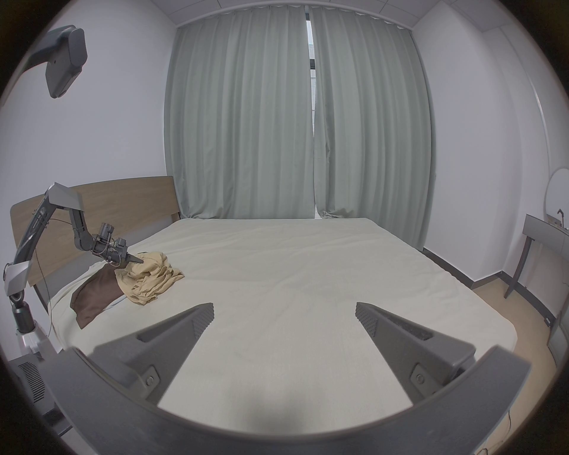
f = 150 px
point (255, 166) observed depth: 1347 millimetres
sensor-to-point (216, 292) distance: 498 millimetres
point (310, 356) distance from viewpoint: 279 millimetres
